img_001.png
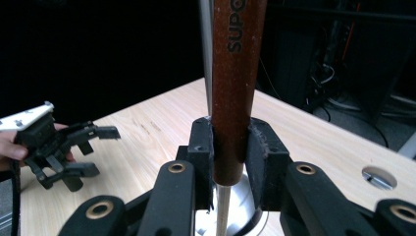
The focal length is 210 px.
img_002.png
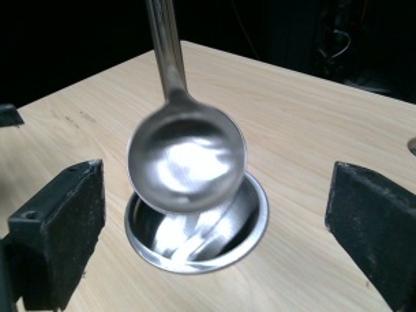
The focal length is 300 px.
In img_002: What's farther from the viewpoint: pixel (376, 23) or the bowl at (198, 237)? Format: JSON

{"answer": "pixel (376, 23)"}

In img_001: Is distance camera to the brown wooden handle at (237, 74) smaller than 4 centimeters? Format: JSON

{"answer": false}

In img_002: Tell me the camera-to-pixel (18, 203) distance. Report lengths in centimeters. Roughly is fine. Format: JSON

{"answer_cm": 34}

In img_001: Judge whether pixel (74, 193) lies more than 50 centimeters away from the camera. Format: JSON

{"answer": false}

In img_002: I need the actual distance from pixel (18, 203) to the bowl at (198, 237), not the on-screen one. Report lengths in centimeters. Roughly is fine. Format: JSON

{"answer_cm": 22}

